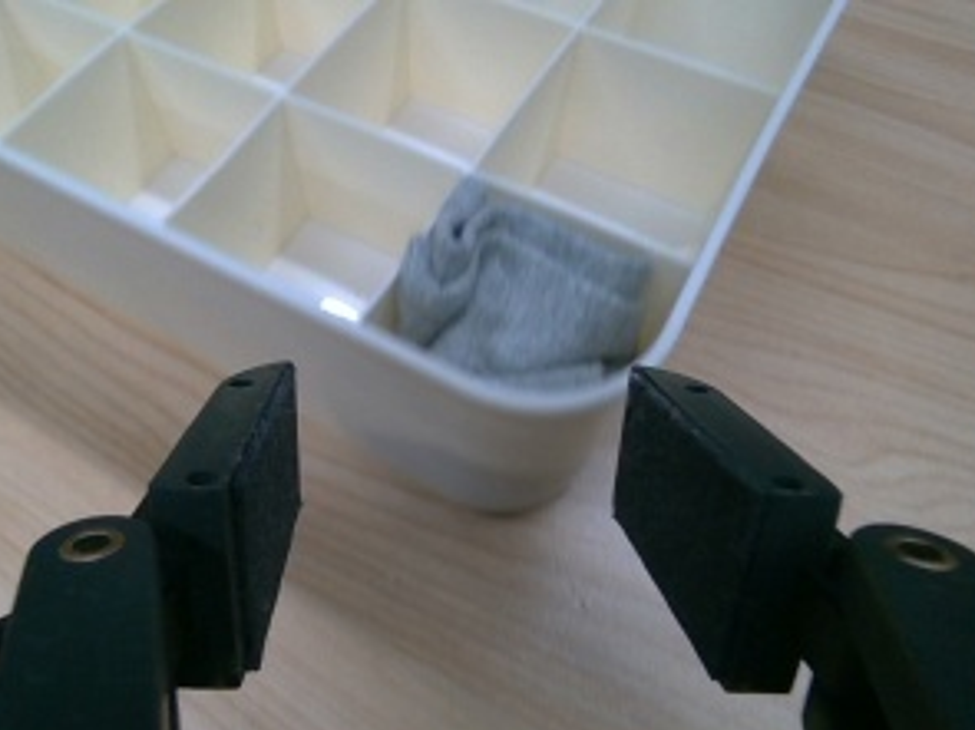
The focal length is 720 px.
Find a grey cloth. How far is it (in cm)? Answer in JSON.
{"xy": [523, 305], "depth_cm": 16.8}
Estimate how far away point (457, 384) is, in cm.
12.2
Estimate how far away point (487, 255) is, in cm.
17.0
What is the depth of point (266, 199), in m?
0.205
